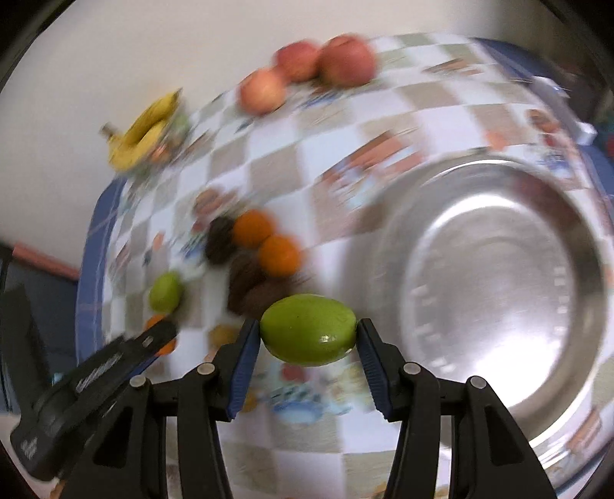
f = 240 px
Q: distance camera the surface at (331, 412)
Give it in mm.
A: I'd say 161mm.
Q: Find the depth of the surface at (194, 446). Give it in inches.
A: Depth: 1.6in.
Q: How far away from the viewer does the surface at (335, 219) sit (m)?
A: Roughly 0.203m from the viewpoint.
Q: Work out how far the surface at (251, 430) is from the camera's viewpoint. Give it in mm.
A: Maybe 177mm.
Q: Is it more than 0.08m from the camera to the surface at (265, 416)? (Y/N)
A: Y.
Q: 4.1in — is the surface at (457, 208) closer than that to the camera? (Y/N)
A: N.
